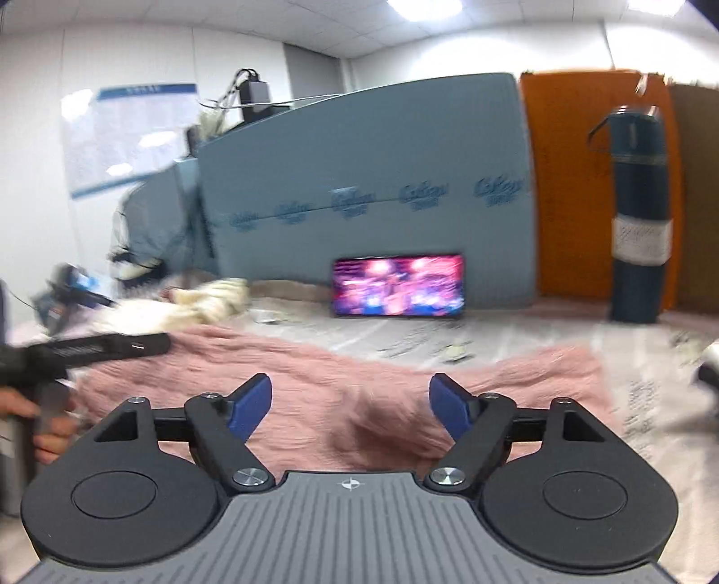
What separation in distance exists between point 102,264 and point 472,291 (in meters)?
2.233

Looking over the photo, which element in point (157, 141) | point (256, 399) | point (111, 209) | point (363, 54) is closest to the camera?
point (256, 399)

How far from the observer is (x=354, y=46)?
3178mm

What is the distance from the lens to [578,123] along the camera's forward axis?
28.3 cm

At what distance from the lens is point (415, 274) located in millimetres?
384

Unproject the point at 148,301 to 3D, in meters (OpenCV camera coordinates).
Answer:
(-0.319, 0.005, 0.466)

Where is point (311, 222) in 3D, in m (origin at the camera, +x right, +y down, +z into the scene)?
(-0.048, -0.099, 0.431)

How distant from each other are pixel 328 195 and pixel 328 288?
0.402ft

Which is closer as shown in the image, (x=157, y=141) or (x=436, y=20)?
(x=157, y=141)

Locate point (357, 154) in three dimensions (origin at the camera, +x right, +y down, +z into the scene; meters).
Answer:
(0.011, -0.171, 0.376)

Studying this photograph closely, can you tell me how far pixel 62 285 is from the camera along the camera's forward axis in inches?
22.45

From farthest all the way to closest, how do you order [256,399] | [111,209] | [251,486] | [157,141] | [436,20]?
[436,20]
[157,141]
[111,209]
[256,399]
[251,486]

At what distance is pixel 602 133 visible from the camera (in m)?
0.262

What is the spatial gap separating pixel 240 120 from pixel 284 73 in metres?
3.117

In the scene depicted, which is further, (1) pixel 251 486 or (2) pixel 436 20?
(2) pixel 436 20

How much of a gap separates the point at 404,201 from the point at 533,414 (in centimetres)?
33.0

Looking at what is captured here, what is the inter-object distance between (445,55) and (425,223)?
3894 millimetres

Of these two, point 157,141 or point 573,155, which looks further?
point 157,141

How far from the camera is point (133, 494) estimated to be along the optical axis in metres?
0.043

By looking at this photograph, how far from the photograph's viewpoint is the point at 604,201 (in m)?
0.296

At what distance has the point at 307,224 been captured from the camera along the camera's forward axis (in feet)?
1.427

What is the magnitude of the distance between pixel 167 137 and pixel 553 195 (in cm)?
255.4

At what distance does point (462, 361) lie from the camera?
10.24 inches
